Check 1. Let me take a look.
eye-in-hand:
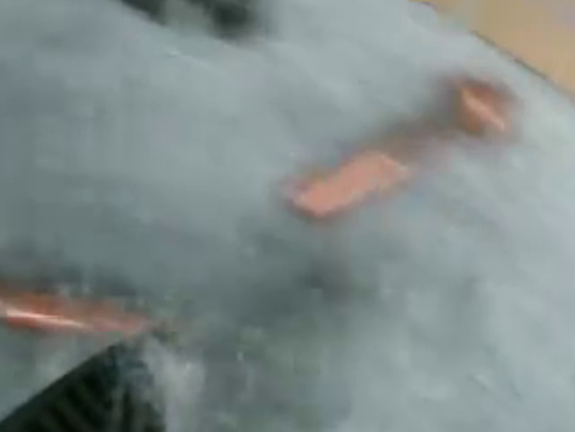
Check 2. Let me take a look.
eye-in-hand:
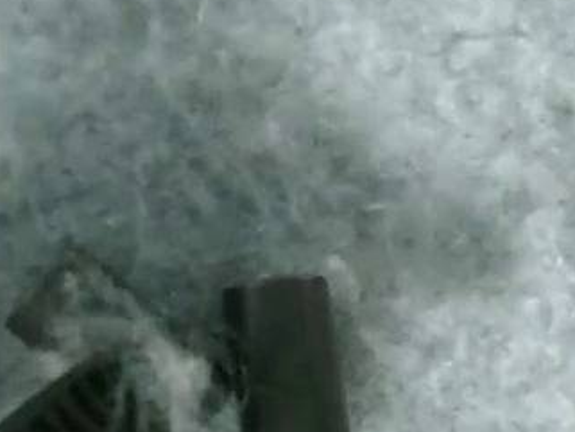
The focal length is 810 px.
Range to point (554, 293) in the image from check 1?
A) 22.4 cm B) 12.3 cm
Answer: A) 22.4 cm
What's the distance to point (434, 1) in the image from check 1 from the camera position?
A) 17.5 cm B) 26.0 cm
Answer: B) 26.0 cm
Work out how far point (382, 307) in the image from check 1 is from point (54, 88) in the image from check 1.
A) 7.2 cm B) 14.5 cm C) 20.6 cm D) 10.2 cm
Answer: D) 10.2 cm
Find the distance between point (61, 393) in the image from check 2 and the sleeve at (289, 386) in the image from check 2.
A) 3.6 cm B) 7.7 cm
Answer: A) 3.6 cm
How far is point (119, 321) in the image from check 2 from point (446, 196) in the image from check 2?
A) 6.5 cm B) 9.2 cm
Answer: A) 6.5 cm
